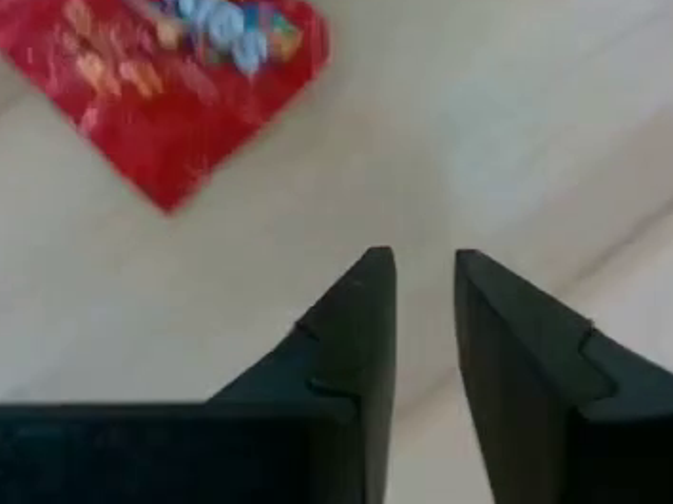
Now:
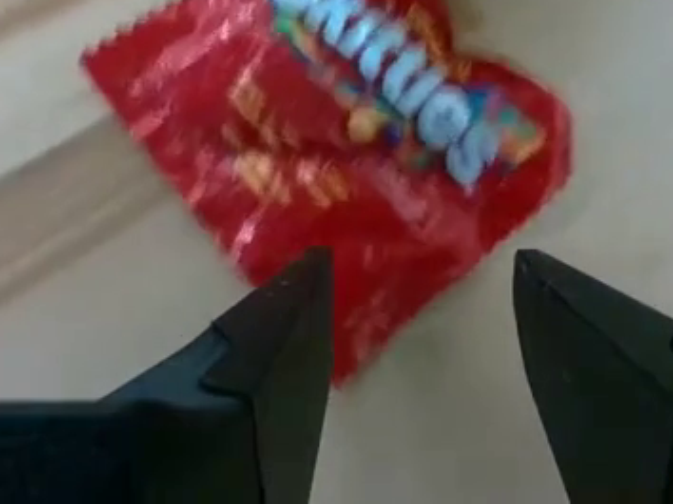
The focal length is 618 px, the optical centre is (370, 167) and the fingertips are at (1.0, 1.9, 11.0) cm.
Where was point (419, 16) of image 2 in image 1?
out of view
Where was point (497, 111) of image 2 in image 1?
[266, 19]
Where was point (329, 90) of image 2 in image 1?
[139, 8]
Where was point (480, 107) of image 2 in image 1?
[252, 17]
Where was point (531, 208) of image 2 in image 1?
[297, 87]
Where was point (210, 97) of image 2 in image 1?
[49, 15]
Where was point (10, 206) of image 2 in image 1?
out of view
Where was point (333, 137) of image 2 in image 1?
[147, 44]
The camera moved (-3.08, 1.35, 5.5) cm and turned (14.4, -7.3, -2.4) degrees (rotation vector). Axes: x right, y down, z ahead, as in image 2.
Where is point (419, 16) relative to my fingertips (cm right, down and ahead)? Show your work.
Same point in image 1: out of view, so can't triangulate
Estimated depth ≈ 12.6 cm
Right of the camera = (x − centre x) × depth / focal length = (419 − 370) × 12.6 / 618 = 1.0 cm
Down from the camera = (y − centre y) × depth / focal length = (16 − 167) × 12.6 / 618 = -3.1 cm
Offset = (right, down, depth) − fingertips = (1.0, -3.1, 12.6) − (1.0, 1.9, 11.0) = (0.0, -5.0, 1.6) cm
Between the fingers? no
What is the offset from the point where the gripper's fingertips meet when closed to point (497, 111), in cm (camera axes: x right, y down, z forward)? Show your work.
Same point in image 1: (266, 19)
Lens distortion: small
Without the rotation = (266, 19) rotated by (-14.4, 7.3, 2.4) degrees = (351, 176)
Shift in x = 351 − 497 = -146 px
Pixels from centre = 351 − 370 = -19 px
Depth = (focal length × move right − pixels from centre × move ahead) / shift = (618 × (-3.08) − (-19) × 5.5) / (-146) = (-1903.44 − (-104.5)) / (-146) = -1798.94 / (-146) = 12.3 cm
Right of the camera = (x − centre x) × depth / focal length = (497 − 370) × 12.3 / 618 = 2.5 cm
Down from the camera = (y − centre y) × depth / focal length = (111 − 167) × 12.3 / 618 = -1.1 cm
Offset = (right, down, depth) − fingertips = (2.5, -1.1, 12.3) − (1.0, 1.9, 11.0) = (1.5, -3.0, 1.3) cm
Between the fingers? no
